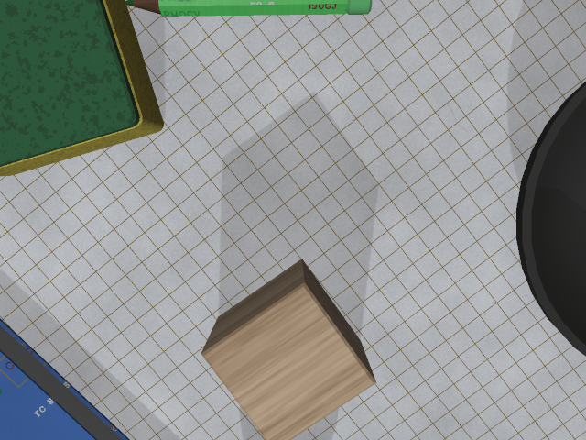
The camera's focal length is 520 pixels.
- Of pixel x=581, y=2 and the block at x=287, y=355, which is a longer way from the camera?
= pixel x=581, y=2
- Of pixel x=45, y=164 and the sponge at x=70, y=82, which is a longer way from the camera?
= pixel x=45, y=164
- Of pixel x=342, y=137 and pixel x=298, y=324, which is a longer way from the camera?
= pixel x=342, y=137
